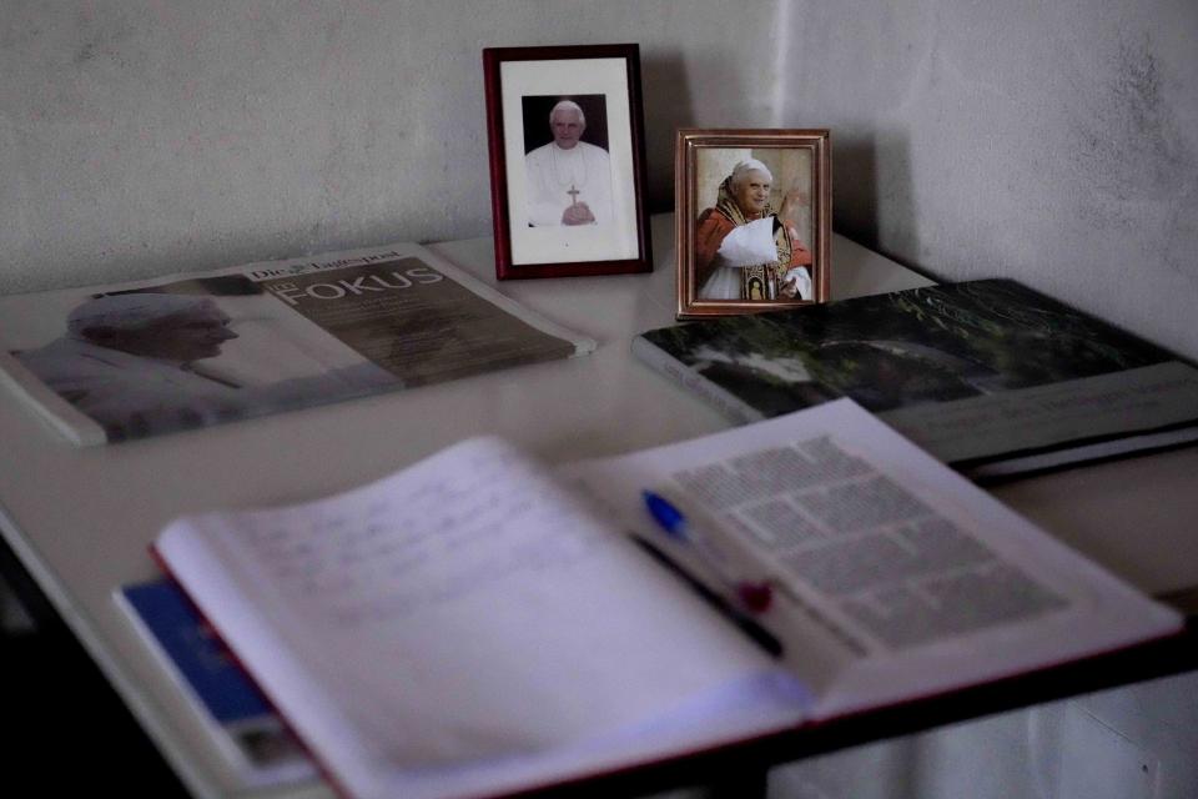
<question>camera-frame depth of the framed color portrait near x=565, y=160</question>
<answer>185.7 cm</answer>
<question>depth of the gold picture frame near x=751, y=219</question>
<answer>178.6 cm</answer>
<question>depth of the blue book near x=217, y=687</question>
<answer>127.3 cm</answer>
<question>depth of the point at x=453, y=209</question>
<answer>197.0 cm</answer>
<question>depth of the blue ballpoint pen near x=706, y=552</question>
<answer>138.5 cm</answer>
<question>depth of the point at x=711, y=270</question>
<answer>178.5 cm</answer>
